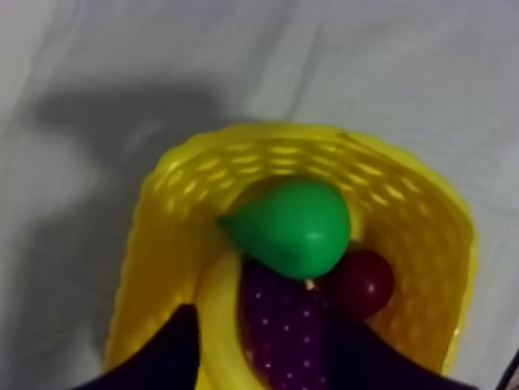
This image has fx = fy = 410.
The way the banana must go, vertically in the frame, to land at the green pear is up.
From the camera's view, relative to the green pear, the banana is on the left.
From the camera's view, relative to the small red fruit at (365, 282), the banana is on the left.
